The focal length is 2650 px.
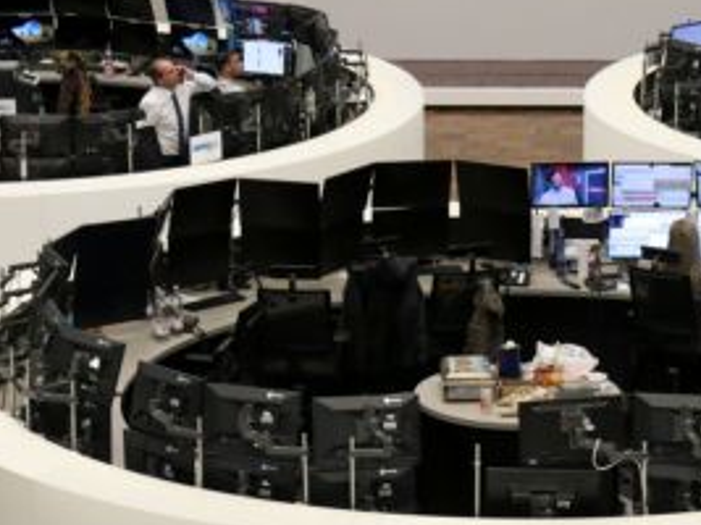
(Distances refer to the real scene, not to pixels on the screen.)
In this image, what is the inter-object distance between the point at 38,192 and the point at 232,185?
4.15 feet

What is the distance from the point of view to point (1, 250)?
1319 centimetres

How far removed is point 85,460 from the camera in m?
9.50

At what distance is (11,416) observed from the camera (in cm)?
1031

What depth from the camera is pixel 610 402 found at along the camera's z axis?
950cm

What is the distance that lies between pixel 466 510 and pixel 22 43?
7.30 metres

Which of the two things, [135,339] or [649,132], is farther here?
[649,132]

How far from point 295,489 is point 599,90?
21.4 feet

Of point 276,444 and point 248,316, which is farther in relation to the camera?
point 248,316

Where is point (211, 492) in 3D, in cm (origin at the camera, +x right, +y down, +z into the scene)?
(-48, 80, 928)

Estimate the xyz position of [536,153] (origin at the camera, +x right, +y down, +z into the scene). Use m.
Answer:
(1.28, -0.75, 18.19)

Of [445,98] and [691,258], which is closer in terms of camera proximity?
[691,258]

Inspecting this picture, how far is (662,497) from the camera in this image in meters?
9.56

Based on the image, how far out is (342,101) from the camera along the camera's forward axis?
51.1 ft

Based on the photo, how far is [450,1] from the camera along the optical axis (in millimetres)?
19564

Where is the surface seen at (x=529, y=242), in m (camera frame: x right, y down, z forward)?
(0.86, -0.09, 12.72)

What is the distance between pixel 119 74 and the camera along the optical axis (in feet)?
56.1

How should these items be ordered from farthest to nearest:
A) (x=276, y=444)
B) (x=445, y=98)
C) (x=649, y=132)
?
(x=445, y=98)
(x=649, y=132)
(x=276, y=444)

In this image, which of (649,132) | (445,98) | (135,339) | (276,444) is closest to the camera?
(276,444)

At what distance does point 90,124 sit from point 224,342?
250 centimetres

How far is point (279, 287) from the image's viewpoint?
1247 cm

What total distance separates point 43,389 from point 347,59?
266 inches

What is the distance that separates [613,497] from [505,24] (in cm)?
1035
